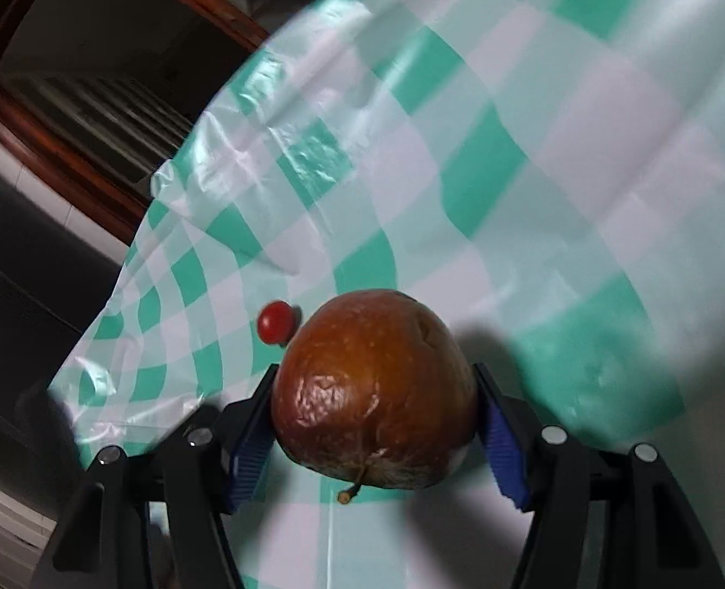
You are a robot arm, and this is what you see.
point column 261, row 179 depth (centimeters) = 26
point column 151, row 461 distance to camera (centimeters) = 7
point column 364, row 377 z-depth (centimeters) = 8
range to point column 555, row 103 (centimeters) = 10
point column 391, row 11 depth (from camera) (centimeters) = 17
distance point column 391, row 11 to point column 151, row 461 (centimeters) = 27
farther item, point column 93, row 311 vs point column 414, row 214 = point column 93, row 311
